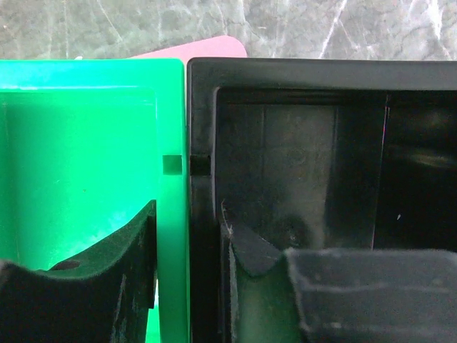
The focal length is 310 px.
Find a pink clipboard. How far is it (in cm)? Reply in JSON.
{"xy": [223, 46], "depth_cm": 17.7}
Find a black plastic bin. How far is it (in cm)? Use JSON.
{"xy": [345, 156], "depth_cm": 18.5}
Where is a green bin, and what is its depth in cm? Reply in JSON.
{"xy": [40, 146], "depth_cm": 18.2}
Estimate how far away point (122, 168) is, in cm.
18.4
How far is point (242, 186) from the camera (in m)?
0.19
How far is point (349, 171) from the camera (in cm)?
18.6
